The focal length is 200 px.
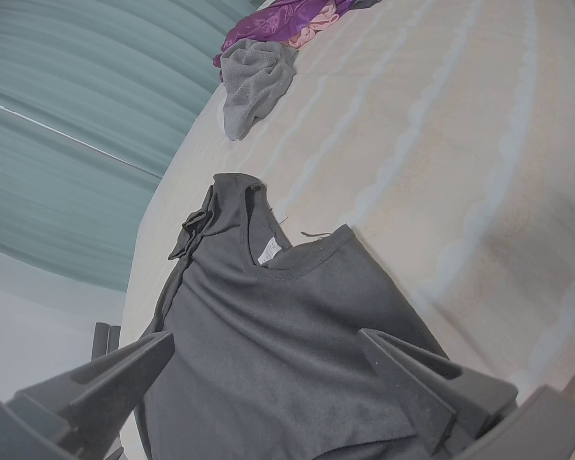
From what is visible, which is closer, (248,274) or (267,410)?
(267,410)

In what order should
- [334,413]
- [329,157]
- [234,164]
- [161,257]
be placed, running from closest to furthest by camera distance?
1. [334,413]
2. [329,157]
3. [234,164]
4. [161,257]

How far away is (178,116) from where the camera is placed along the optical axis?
1.219m

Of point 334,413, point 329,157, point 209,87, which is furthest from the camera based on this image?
point 209,87

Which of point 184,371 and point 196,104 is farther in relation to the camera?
point 196,104

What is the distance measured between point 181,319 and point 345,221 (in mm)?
294

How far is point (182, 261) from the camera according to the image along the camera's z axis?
332 mm

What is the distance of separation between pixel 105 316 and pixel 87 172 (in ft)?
5.269

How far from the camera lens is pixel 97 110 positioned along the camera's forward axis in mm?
901

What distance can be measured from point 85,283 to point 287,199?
279.0 centimetres

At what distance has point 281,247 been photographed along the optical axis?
19.9 cm

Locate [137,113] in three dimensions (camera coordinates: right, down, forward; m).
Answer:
(-1.031, -0.847, 1.065)

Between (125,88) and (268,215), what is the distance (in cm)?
158.0

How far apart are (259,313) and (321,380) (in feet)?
0.270

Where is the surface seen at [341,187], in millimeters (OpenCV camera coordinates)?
(48, -38, 177)

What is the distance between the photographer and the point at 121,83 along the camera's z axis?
0.890 m

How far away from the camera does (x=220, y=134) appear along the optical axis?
0.490m

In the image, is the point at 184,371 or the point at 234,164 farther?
the point at 234,164

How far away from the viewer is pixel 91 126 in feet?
3.070

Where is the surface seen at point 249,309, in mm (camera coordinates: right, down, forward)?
(-36, 78, 187)

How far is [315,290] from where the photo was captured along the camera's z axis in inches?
5.88

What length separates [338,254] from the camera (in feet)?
0.479

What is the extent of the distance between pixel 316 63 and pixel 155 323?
0.581 meters
